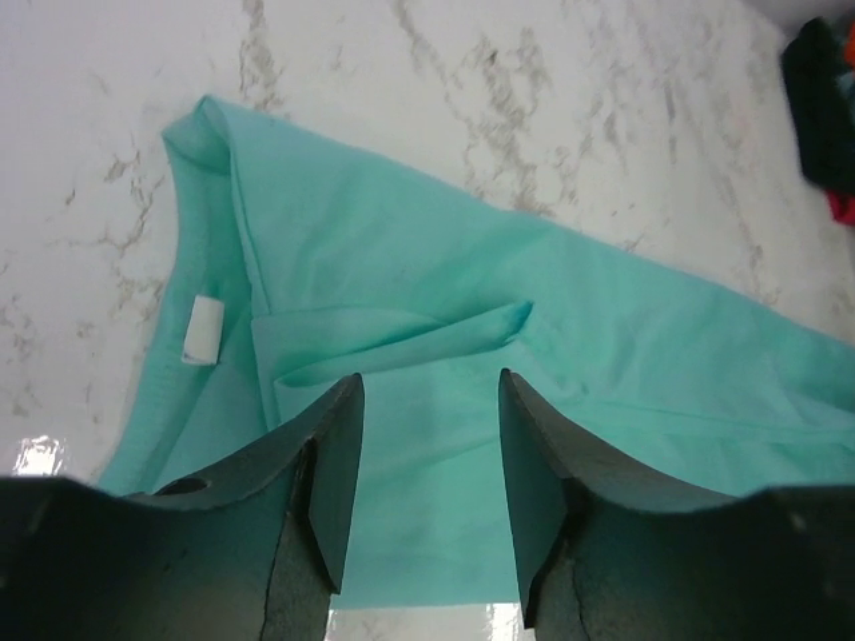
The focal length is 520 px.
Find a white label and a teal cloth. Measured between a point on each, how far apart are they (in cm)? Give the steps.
White label: at (206, 317), depth: about 22.0 cm
Teal cloth: at (349, 263), depth: about 23.7 cm
Difference across the image: about 6.3 cm
Depth difference = 23.7 - 22.0 = 1.7 cm
Straight-line distance = sqrt(difference across the image^2 + depth difference^2) = sqrt(6.3^2 + 1.7^2) = 6.5 cm
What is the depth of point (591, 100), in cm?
39.3
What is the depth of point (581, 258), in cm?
33.1
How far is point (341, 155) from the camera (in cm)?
24.1
